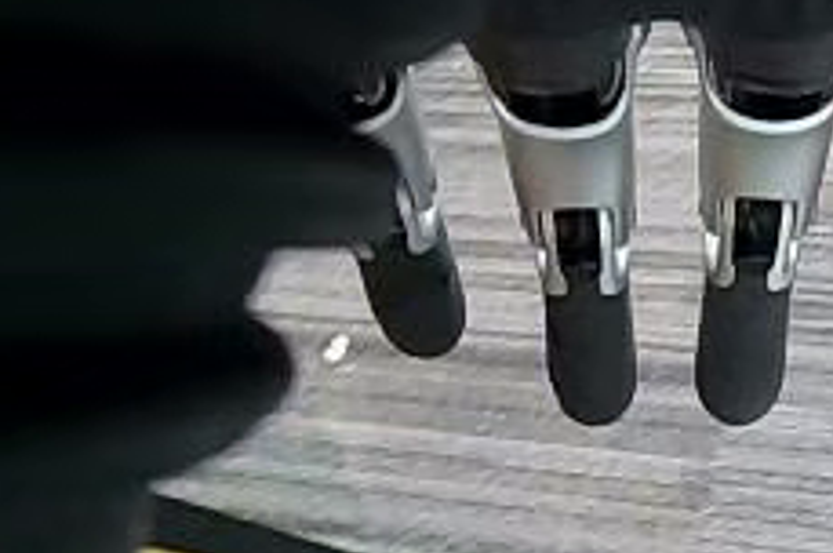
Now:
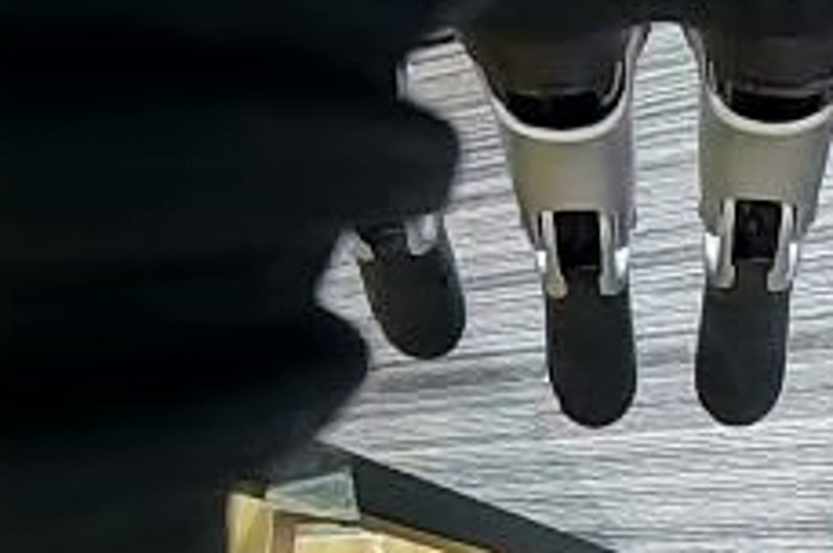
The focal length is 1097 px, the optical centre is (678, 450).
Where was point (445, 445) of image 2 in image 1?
hidden
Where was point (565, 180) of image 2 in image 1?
on the gripper
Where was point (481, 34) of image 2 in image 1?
on the gripper
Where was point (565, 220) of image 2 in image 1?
on the gripper
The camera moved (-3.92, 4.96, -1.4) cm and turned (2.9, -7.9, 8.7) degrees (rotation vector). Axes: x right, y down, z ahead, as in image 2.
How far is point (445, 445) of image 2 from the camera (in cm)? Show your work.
Match in image 1: hidden, so can't triangulate
Estimated depth: about 72.0 cm
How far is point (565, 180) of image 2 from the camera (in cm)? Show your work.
Match in image 1: it moves with the camera, so can't triangulate
Estimated depth: about 12.0 cm
